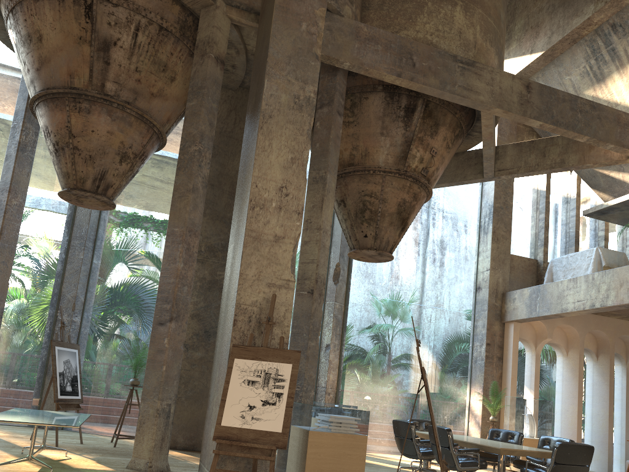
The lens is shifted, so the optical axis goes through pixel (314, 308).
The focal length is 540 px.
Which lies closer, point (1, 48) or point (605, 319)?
point (605, 319)

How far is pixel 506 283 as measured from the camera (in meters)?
13.1

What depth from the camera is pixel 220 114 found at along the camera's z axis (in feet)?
31.3

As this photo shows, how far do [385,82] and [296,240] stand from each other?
3.99 metres

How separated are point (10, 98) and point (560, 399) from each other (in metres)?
52.2

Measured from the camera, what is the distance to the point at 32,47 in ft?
24.5

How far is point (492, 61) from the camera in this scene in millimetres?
8727

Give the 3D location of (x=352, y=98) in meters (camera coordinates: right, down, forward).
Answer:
(0.62, -3.40, 8.71)

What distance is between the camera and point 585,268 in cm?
1154

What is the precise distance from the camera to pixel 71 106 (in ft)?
24.7

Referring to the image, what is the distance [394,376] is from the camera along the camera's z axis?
48.7m

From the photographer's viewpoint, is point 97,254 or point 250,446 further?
point 97,254

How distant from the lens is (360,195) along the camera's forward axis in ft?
29.8

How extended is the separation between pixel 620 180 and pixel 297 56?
971cm

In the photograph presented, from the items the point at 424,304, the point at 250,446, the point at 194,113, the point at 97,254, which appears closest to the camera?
the point at 250,446

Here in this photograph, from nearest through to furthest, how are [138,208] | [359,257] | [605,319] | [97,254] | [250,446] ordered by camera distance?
[250,446] < [359,257] < [605,319] < [97,254] < [138,208]

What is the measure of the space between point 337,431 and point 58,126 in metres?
24.4

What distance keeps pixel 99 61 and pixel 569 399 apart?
1228 cm

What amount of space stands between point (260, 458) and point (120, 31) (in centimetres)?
608

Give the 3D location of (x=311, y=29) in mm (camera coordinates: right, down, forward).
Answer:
(-33, -3286, 6357)

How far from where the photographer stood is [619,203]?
1233cm

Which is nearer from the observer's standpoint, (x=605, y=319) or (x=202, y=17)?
(x=202, y=17)

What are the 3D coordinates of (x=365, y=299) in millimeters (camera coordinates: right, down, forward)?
(5005, -931, 53319)
